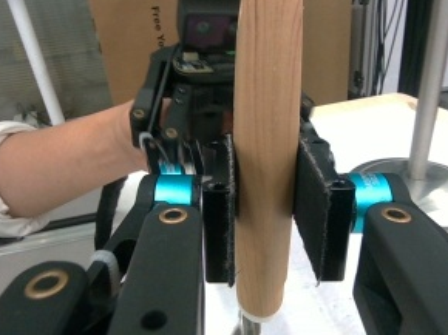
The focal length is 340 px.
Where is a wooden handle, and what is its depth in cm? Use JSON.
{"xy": [268, 57], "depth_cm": 8.3}
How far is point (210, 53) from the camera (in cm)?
21.7
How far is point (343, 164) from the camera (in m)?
0.448
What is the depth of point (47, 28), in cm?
217.6
